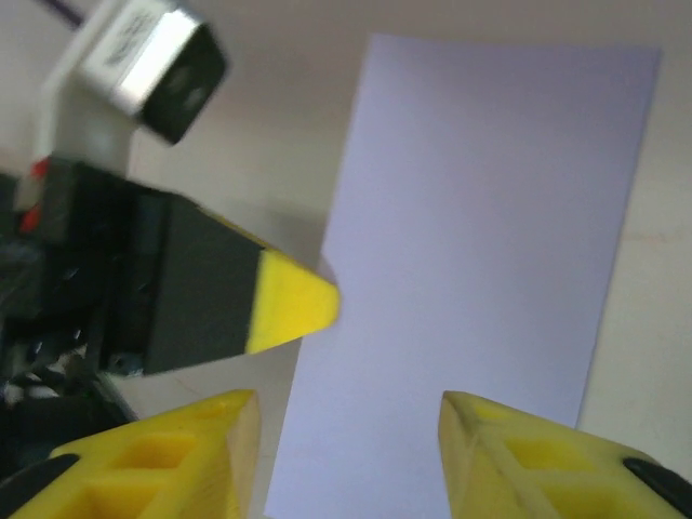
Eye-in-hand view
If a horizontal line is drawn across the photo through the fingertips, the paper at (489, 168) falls above it.
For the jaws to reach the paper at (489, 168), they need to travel 0.057 meters right, 0.028 meters up and 0.102 meters forward.
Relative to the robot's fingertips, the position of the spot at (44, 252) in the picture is higher.
